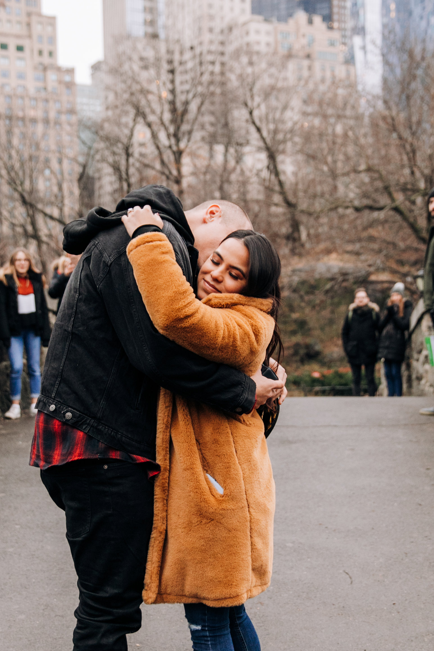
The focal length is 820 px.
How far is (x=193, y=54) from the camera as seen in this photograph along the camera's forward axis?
94.0 feet

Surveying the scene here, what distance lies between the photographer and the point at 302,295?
20.4 metres

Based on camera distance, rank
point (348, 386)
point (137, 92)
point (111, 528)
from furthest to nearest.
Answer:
point (137, 92) → point (348, 386) → point (111, 528)

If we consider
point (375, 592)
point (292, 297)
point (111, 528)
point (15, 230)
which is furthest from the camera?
point (15, 230)

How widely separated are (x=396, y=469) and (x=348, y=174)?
13.8 m

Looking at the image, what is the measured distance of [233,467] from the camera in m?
2.33

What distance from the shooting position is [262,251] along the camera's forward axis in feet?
7.68

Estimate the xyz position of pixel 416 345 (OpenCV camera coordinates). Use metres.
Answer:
(3.27, 0.33, 13.64)

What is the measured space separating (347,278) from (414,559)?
1589 cm

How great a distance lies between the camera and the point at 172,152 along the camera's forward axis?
28732 mm

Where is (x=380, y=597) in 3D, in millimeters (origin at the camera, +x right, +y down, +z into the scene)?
(775, 1291, 3866)

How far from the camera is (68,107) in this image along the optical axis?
44.9 metres

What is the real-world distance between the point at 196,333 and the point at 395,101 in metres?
18.9

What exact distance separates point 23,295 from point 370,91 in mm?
15607

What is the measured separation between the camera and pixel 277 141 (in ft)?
90.9

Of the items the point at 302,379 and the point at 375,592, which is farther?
the point at 302,379

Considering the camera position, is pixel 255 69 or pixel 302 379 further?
pixel 255 69

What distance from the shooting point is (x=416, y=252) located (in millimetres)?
19187

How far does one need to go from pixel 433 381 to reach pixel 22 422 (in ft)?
21.1

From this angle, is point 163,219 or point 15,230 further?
point 15,230

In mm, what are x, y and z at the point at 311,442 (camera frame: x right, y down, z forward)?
(854, 1058, 7430)

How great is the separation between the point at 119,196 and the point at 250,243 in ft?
101

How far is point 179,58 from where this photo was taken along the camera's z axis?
30.3 meters
